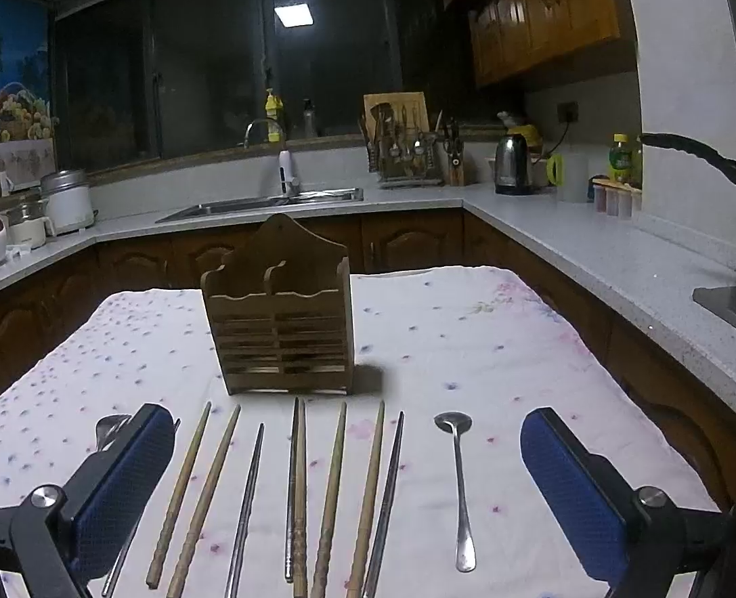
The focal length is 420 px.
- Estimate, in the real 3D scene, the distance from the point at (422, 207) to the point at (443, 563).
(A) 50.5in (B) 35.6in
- A
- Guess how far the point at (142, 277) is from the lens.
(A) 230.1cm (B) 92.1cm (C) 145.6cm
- C
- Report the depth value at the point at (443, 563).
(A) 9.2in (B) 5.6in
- A
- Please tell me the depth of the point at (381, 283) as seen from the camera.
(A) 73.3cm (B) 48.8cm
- A
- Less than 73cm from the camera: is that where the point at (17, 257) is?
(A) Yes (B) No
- B
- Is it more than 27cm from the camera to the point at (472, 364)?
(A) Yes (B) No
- A
